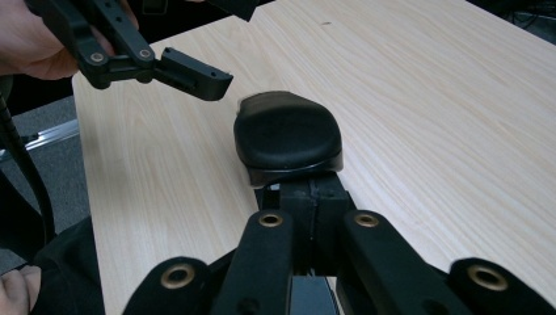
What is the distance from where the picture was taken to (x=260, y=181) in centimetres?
9.8

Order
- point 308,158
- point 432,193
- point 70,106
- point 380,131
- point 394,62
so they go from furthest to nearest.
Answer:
point 70,106
point 394,62
point 380,131
point 432,193
point 308,158

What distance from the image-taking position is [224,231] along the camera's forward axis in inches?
10.34

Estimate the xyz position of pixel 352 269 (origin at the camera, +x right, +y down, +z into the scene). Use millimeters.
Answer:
(19, 28, 72)

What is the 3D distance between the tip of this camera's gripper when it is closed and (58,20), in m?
0.151

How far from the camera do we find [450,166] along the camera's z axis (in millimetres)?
285

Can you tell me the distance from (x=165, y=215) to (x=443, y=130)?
30.4 cm

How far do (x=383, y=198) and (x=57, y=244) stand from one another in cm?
33.4

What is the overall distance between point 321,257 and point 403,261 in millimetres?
28

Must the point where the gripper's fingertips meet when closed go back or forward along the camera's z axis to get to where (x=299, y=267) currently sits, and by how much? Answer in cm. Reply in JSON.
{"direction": "back", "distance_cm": 2.9}

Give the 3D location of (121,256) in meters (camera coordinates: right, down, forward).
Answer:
(-0.141, 0.089, 0.256)

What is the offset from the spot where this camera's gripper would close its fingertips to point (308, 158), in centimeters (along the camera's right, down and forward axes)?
(0.2, -0.8, -1.7)

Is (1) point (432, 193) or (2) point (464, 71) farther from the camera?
(2) point (464, 71)

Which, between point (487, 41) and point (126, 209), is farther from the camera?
point (487, 41)

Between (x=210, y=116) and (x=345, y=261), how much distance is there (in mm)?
297

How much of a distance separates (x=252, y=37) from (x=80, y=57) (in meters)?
0.327

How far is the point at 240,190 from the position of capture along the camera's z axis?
0.936 ft

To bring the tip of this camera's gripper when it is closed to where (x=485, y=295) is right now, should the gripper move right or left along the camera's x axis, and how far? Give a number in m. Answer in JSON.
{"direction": "right", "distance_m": 0.030}

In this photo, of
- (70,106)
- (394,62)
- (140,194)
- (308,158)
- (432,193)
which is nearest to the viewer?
(308,158)

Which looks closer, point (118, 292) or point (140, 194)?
point (118, 292)

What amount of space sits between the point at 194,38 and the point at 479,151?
0.407m

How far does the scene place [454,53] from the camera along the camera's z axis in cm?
37.8

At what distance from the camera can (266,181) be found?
9.6cm

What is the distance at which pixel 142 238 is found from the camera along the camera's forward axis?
0.264 metres

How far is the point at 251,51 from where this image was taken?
41.1cm

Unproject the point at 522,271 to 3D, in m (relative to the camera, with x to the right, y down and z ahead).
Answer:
(0.198, 0.091, 0.227)

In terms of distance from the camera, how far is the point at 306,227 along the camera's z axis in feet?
0.271
